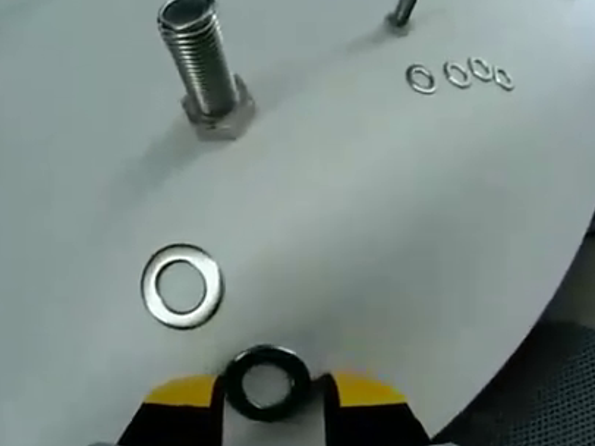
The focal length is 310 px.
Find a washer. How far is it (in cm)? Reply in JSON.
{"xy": [176, 254], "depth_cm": 13.1}
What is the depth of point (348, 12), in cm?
14.8
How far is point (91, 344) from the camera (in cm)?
12.7
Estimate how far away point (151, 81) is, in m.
0.14
